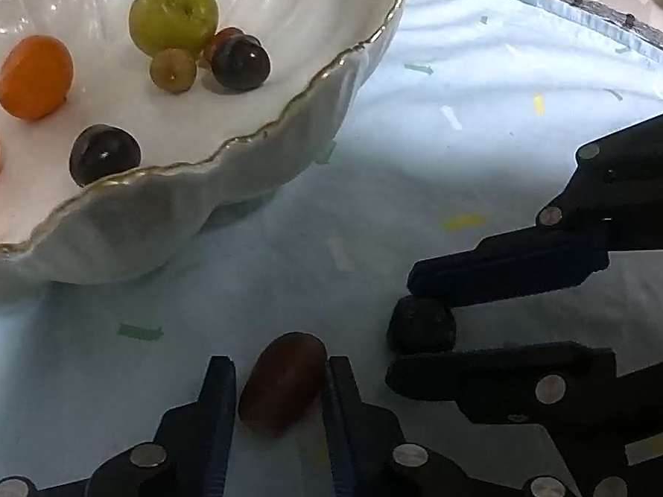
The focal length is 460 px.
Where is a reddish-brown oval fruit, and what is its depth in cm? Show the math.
Pixel: (283, 393)
Edges: (261, 436), (308, 333)
Apparent size = sqrt((308 - 261)**2 + (436 - 333)**2) = 113 px
Actual size ~ 3.1 cm
Distance from the camera = focal length * actual size / apparent size = 460 * 3.1 / 113 = 12.6 cm
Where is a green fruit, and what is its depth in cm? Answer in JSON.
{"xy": [173, 13], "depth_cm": 20.3}
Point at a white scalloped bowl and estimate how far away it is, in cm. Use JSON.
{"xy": [208, 167], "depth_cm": 9.6}
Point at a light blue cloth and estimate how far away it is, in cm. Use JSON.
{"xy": [470, 118], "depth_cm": 19.6}
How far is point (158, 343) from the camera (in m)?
0.137
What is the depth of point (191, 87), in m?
0.215
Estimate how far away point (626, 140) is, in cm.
10.3
